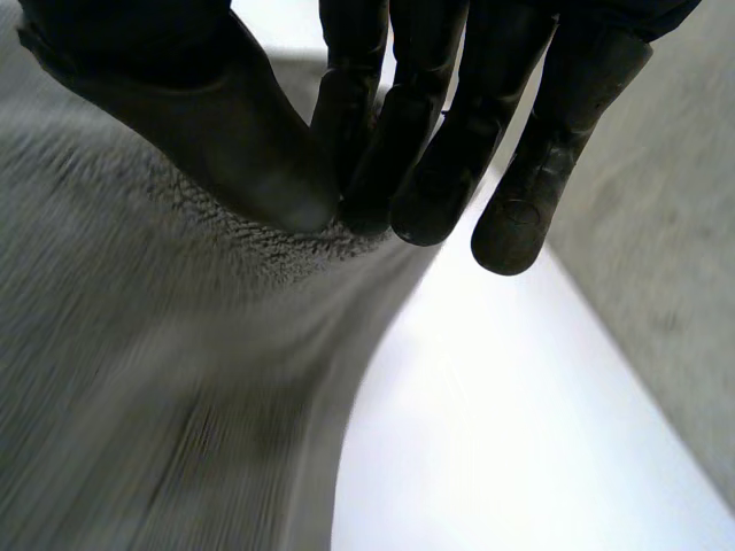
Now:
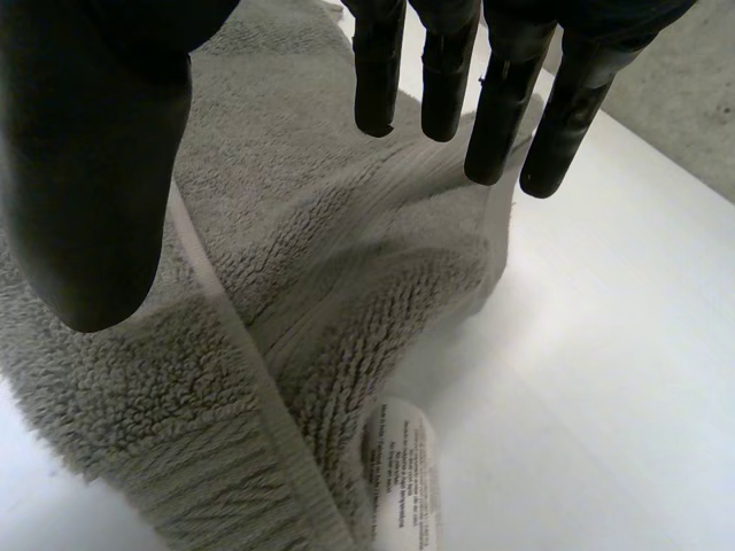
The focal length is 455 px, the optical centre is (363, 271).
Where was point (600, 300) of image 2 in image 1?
out of view
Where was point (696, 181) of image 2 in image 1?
[632, 378]
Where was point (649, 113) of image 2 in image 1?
[608, 296]
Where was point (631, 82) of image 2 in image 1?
[600, 262]
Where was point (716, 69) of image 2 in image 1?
[673, 282]
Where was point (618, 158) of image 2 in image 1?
[570, 341]
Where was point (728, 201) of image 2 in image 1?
[655, 403]
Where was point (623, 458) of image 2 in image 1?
out of view
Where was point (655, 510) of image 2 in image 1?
out of view
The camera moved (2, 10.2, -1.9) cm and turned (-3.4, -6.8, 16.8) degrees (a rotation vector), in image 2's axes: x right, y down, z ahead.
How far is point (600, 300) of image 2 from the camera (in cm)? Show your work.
Match in image 1: out of view, so can't triangulate
Depth by eye ≈ 27.9 cm
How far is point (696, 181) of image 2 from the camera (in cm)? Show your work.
Match in image 1: (632, 378)
Lens distortion: small
Corrected for the turn = (632, 378) rotated by (3.4, 6.8, -16.8) degrees = (726, 262)
Parallax in y = 262 - 181 = 81 px
Pixels from centre = 262 - 271 = -9 px
Depth = (focal length × move down - pixels from centre × move ahead) / parallax = (455 × 10.2 - (-9) × (-1.9)) / 81 = (4641 - 17.1) / 81 = 4623.9 / 81 = 57.1 cm
